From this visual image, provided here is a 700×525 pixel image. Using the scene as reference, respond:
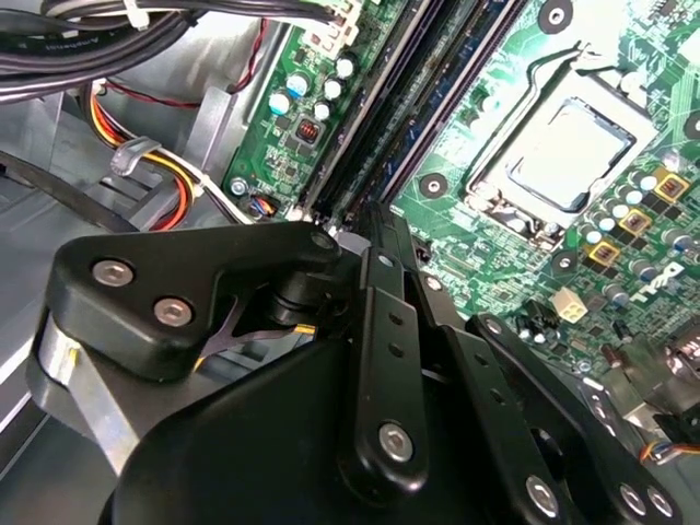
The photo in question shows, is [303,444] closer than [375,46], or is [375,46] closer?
[303,444]

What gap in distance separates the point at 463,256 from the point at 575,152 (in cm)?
6.5

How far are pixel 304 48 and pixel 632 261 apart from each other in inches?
6.87

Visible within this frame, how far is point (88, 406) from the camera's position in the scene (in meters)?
0.073

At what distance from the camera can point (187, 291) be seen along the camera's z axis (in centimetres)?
8.0

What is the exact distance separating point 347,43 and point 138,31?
0.063m

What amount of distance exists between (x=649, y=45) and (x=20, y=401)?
0.805 ft

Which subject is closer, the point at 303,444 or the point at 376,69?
the point at 303,444

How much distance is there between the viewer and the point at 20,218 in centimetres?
12.6

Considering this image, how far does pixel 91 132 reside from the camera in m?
0.170

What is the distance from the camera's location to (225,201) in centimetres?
18.5

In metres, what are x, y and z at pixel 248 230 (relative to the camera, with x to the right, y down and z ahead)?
(-0.024, -0.007, 0.107)

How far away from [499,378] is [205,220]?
165 millimetres

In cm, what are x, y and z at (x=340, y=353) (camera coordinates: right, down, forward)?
(-0.2, 2.0, 8.9)

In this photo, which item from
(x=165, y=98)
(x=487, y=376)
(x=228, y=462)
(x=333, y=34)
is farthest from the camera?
(x=165, y=98)

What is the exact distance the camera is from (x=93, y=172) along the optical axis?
0.542 ft

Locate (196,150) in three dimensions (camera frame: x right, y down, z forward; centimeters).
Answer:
(-6.7, -4.8, 19.0)

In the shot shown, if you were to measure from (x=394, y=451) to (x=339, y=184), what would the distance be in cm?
13.2

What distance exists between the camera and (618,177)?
0.178 m

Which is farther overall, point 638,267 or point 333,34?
point 638,267

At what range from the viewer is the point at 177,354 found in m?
0.071

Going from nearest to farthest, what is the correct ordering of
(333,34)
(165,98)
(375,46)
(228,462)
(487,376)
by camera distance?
(228,462) → (487,376) → (333,34) → (375,46) → (165,98)

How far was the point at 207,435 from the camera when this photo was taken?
6.1 cm
